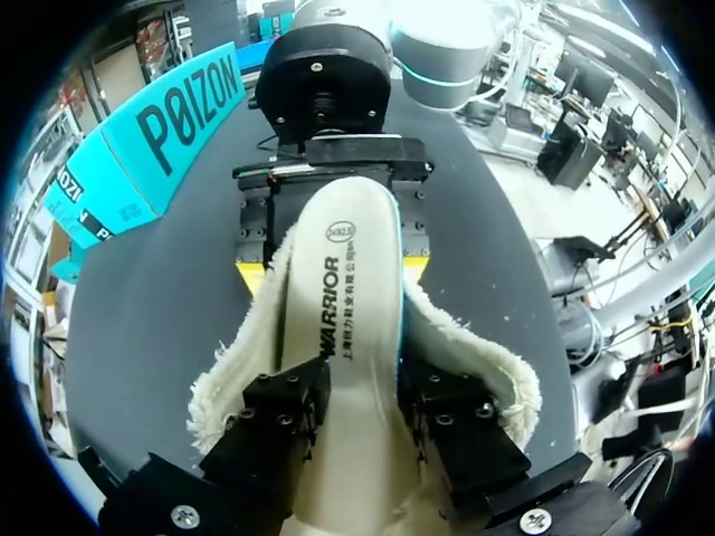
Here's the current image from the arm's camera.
Quick check: how far is the surface at (259,170) from the surface at (440,389)?
A) 244 millimetres
B) 104 millimetres
C) 159 millimetres
D) 68 millimetres
-> C
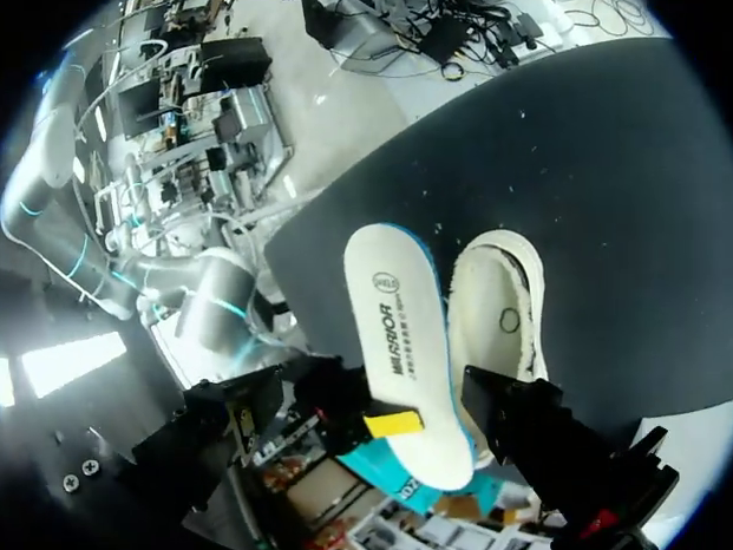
Quick check: how far is the surface at (318,179) from the surface at (189,213)?
A) 276 millimetres
B) 2614 millimetres
C) 584 millimetres
D) 1236 millimetres
-> B
